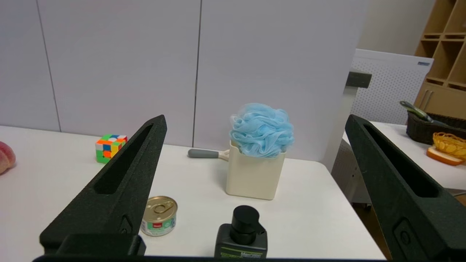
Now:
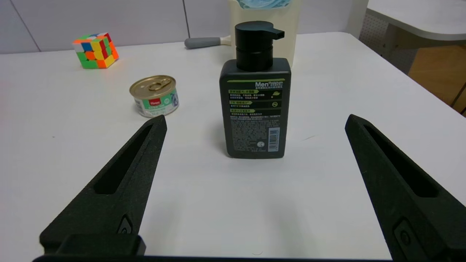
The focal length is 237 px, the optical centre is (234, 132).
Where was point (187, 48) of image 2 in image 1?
[189, 156]
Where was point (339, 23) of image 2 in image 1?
[318, 153]
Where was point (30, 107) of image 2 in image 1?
[44, 201]
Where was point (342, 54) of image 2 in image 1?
[316, 189]
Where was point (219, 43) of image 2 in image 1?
[217, 156]
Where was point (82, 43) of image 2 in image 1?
[104, 144]
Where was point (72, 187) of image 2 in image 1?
out of view
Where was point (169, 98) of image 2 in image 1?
[169, 222]
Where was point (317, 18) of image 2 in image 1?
[300, 148]
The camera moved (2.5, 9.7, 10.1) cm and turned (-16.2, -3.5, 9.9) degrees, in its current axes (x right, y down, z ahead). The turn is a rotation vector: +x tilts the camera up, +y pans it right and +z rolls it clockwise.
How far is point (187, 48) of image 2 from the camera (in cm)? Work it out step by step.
Match in image 1: (189, 156)
Lens distortion: small
With the camera's turn undone = (189, 156) rotated by (16.2, 3.5, -9.9) degrees = (203, 95)
Parallax in y = 95 − 48 = 47 px
Pixels from centre = 95 − 132 = -37 px
Depth = (focal length × move down − pixels from centre × move ahead) / parallax = (237 × 9.7 − (-37) × 10.1) / 47 = (2298.9 − (-373.7)) / 47 = 2672.6 / 47 = 56.9 cm
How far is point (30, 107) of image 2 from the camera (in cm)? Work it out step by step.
Match in image 1: (44, 201)
Lens distortion: small
With the camera's turn undone = (44, 201) rotated by (16.2, 3.5, -9.9) degrees = (84, 158)
Parallax in x = 84 − 30 = 54 px
Pixels from centre = 84 − 234 = -150 px
Depth = (focal length × move right − pixels from centre × move ahead) / parallax = (237 × 2.5 − (-150) × 10.1) / 54 = (592.5 − (-1515)) / 54 = 2107.5 / 54 = 39.0 cm
